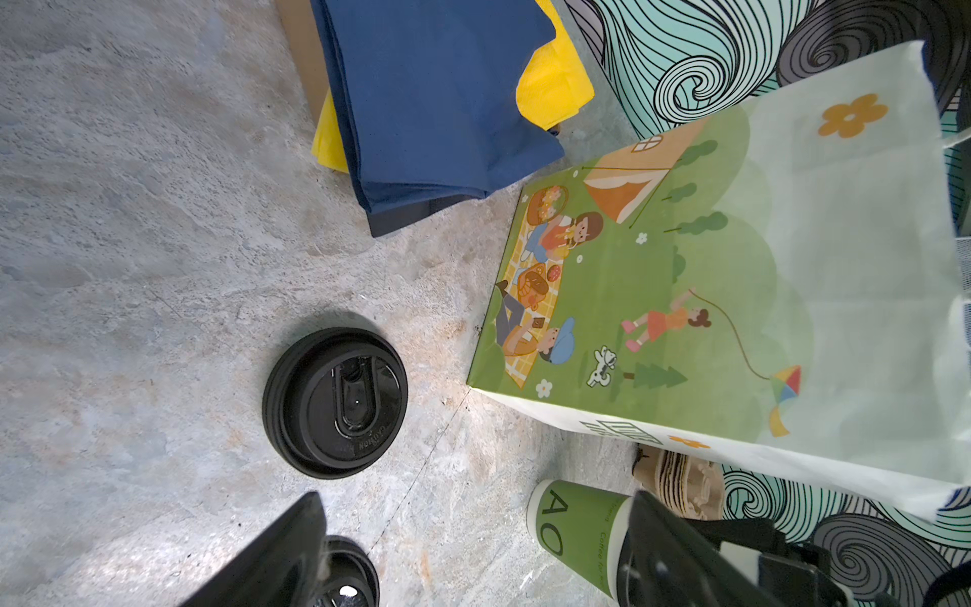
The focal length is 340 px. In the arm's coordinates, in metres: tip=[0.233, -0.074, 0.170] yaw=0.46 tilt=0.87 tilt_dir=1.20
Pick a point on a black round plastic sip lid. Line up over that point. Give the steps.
Black round plastic sip lid: at (335, 397)
Going straight down, the gripper lands at: (317, 422)
Gap right in the picture ≈ 0.009 m
Gap up in the picture ≈ 0.012 m
Picture right, in the arm's axes = (cos(yaw), sin(yaw)) = (cos(0.46), sin(0.46)) = (0.896, 0.444)
Picture up, in the arm's axes = (-sin(yaw), cos(yaw)) = (-0.444, 0.896)
Move = gap right · picture right + gap up · picture up = 0.009 · (0.896, 0.444) + 0.012 · (-0.444, 0.896) = (0.003, 0.015) m
Target = tip + move = (0.233, -0.074) + (0.003, 0.015) = (0.236, -0.059) m
Length of the move = √(0.003² + 0.015²) = 0.015 m
Lined up already (within 0.02 m)? 0.015 < 0.02, so yes
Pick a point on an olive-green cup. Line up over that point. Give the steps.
Olive-green cup: at (578, 517)
Going straight down, the gripper lands at: (317, 422)
Gap right in the picture ≈ 0.219 m
Gap up in the picture ≈ -0.108 m
Picture right, in the arm's axes = (cos(yaw), sin(yaw)) = (cos(0.46), sin(0.46)) = (0.896, 0.444)
Picture up, in the arm's axes = (-sin(yaw), cos(yaw)) = (-0.444, 0.896)
Move = gap right · picture right + gap up · picture up = 0.219 · (0.896, 0.444) + (-0.108) · (-0.444, 0.896) = (0.244, 0.000) m
Target = tip + move = (0.233, -0.074) + (0.244, 0.000) = (0.477, -0.074) m
Length of the move = √(0.244² + 0.000²) = 0.244 m
Lined up already (within 0.02 m)? 0.244 ≥ 0.02, so no
